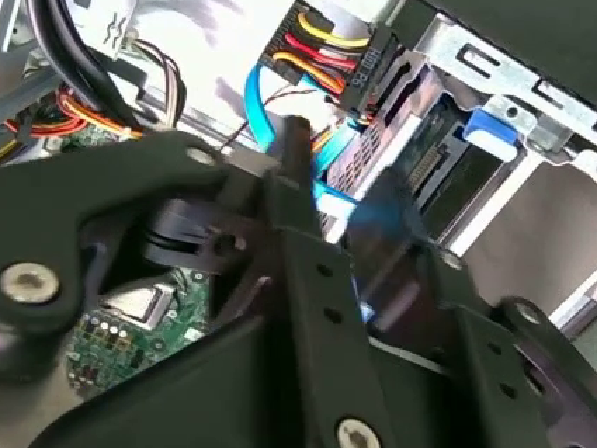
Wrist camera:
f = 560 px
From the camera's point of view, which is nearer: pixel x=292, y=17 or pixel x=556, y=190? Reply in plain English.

Pretty sure it's pixel x=292, y=17.

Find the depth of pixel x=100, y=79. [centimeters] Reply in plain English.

Around 23.4 centimetres.

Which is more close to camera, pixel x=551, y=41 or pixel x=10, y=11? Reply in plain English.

Pixel x=551, y=41 is nearer.

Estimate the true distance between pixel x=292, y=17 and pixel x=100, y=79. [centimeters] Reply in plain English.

Somewhere around 10.0 centimetres.

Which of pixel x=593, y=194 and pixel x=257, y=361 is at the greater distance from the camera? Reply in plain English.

Pixel x=593, y=194.

